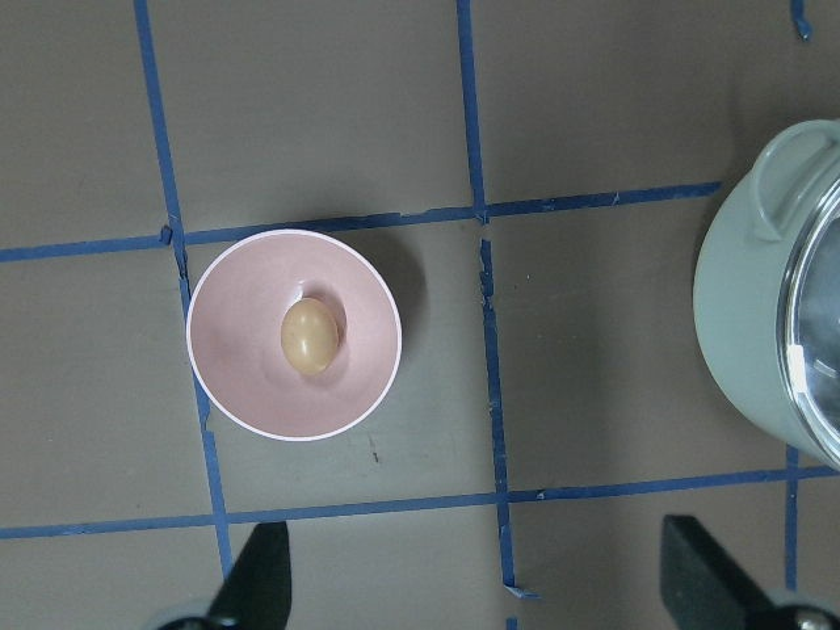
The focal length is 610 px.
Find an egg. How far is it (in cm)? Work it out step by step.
Location: (310, 328)
Edge pixels: (309, 298), (309, 374)
Apparent size = 374 - 298 = 76 px
Physical size ~ 5.7 cm
Distance = focal length * physical size / apparent size = 610 * 5.7 / 76 = 45.8 cm
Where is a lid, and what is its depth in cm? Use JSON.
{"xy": [818, 328], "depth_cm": 43.8}
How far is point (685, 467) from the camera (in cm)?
50.2
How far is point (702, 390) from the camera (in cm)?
49.1
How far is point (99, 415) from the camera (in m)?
0.504
